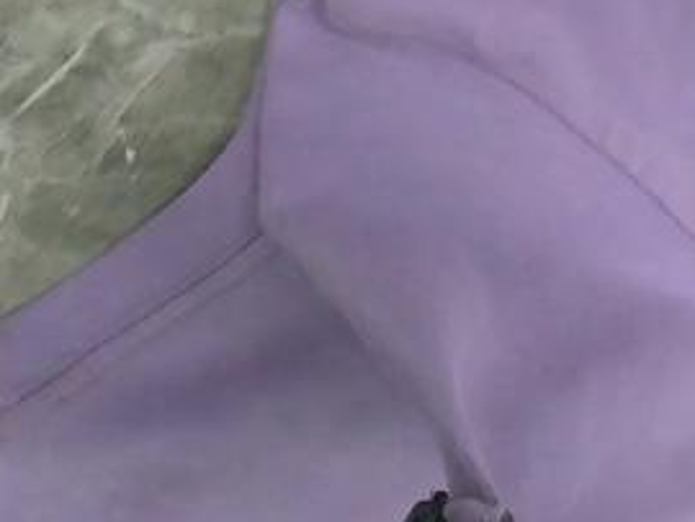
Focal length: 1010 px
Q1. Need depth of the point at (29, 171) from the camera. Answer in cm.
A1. Depth: 24.0 cm.

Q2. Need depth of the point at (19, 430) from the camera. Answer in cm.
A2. Depth: 25.4 cm.

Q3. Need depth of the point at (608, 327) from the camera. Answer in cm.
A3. Depth: 28.8 cm.

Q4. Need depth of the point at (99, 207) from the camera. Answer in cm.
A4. Depth: 24.7 cm.

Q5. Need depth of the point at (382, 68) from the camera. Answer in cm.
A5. Depth: 25.1 cm.

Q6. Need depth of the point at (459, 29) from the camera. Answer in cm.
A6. Depth: 25.2 cm.

